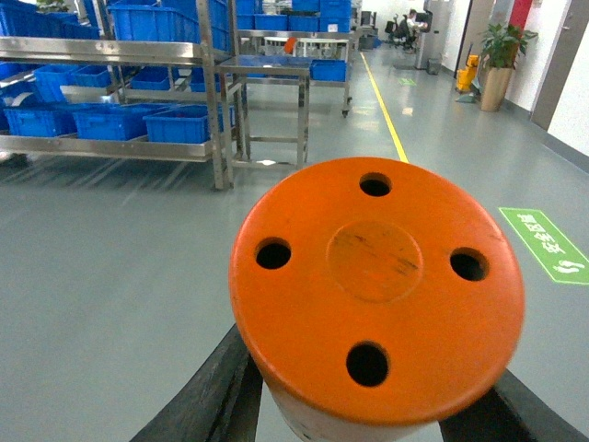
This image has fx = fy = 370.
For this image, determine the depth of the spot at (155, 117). 2159 mm
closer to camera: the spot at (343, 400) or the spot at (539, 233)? the spot at (343, 400)
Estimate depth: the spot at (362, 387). 67 mm
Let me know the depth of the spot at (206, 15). 1925 mm
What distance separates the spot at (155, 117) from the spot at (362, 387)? 2367 mm
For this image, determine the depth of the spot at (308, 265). 67 mm
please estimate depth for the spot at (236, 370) 73 mm
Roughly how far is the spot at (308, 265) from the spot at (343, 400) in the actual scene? 25 mm
